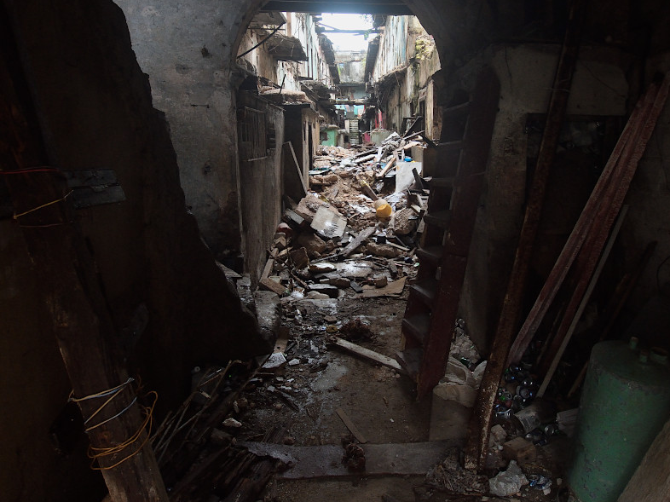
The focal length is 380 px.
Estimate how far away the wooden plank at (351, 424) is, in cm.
331.2
